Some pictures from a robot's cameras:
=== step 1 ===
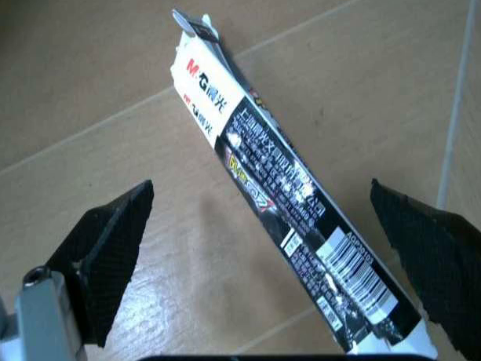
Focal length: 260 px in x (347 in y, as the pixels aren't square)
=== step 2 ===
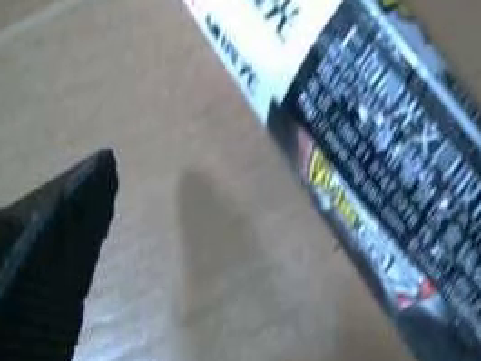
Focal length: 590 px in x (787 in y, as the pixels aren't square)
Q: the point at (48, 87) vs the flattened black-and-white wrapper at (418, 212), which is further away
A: the point at (48, 87)
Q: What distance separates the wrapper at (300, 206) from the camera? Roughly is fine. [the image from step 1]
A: 0.13 metres
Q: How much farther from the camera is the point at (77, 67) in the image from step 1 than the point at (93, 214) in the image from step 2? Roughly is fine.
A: 0.07 metres
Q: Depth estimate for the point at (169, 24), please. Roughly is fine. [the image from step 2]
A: 0.15 metres
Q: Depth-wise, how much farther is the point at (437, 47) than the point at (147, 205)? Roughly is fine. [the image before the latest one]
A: 0.08 metres
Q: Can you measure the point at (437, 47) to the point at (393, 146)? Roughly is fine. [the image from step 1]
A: 0.07 metres
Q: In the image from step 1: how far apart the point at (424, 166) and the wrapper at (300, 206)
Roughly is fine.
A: 0.11 metres
